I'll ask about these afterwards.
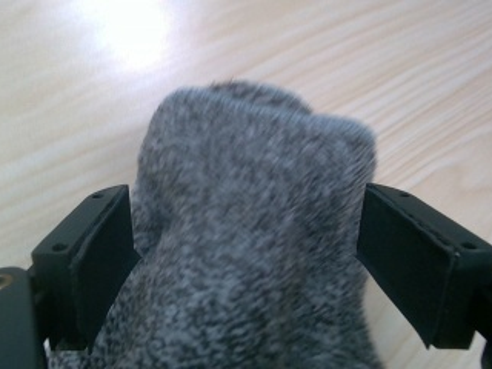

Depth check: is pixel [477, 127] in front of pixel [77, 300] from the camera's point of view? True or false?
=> false
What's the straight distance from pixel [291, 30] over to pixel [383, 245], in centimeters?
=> Close to 16.9 centimeters.
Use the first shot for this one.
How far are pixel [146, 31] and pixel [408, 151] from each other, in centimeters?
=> My estimate is 16.2 centimeters.
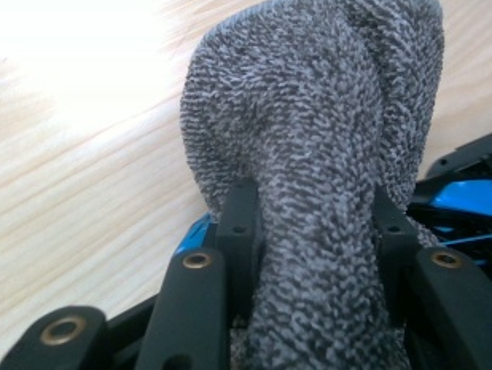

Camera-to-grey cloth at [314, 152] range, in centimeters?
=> Looks like 7.6 centimeters.
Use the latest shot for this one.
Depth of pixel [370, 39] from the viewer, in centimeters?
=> Approximately 8.4 centimeters.
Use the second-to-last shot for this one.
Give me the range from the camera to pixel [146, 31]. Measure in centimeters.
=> Approximately 19.8 centimeters.
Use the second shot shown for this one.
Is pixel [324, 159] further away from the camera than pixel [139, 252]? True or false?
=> false
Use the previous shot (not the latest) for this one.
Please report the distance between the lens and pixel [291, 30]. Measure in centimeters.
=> That's 21.5 centimeters.
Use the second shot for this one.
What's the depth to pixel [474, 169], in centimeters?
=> It's about 13.9 centimeters away.
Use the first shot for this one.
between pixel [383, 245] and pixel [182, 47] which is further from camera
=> It would be pixel [182, 47].
